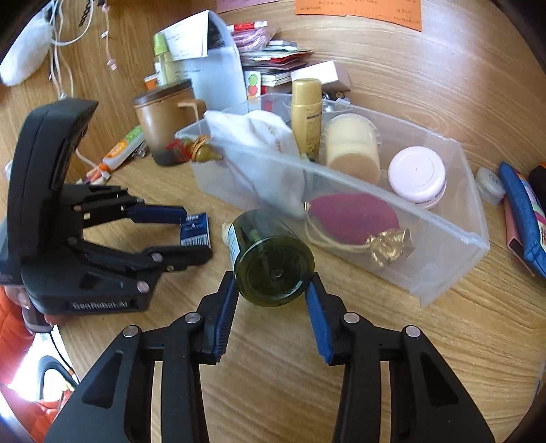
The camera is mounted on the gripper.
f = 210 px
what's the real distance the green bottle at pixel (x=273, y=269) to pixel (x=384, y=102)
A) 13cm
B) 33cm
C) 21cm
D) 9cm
B
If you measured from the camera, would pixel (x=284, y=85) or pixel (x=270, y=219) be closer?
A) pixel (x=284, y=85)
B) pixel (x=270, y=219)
B
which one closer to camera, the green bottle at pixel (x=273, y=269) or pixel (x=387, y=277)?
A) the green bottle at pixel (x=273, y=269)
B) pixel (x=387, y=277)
A
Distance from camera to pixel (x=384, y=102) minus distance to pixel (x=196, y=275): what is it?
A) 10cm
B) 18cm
A
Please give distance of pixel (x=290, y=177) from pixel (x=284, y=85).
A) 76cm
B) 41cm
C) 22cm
C
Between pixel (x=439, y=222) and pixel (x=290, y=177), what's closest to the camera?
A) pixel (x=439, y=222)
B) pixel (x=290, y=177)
A
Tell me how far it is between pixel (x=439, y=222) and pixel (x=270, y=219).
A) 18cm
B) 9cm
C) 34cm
B
